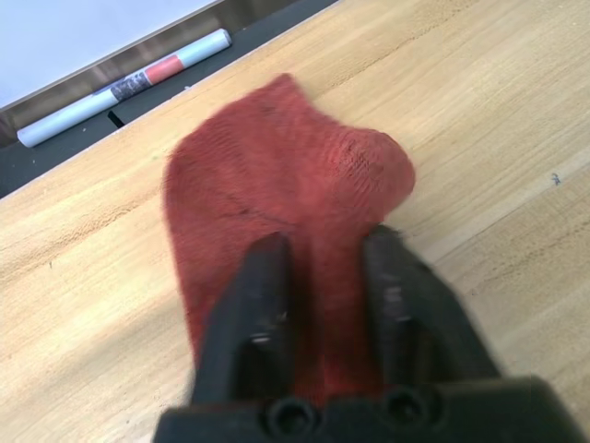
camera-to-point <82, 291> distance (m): 0.120
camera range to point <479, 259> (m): 0.112
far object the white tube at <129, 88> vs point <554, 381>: white tube at <129, 88>
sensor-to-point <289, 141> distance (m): 0.115
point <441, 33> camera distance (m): 0.149
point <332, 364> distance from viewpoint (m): 0.082
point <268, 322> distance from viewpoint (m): 0.067
